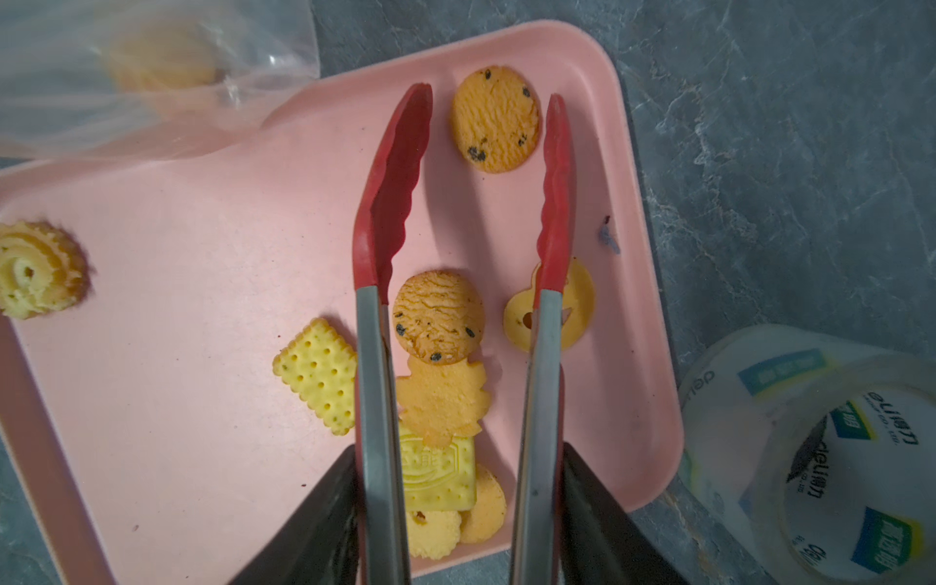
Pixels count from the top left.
Question: If x increases rightward in the image, is the image x of the tape roll at (821, 457) minus the image x of the chocolate-chip cookie at (495, 118) negative or positive?
Answer: Positive.

Question: Should the camera swing right or left to carry the tape roll at (821, 457) away from the centre of the view?
Answer: Left.

